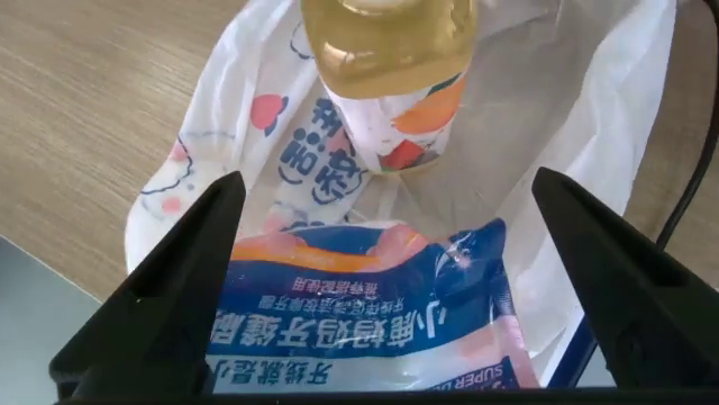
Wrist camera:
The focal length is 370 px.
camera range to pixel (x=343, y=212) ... 24.7 centimetres
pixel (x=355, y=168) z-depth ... 25.2 centimetres
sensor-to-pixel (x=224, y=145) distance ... 24.8 centimetres
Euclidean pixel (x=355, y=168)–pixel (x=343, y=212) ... 3.2 centimetres
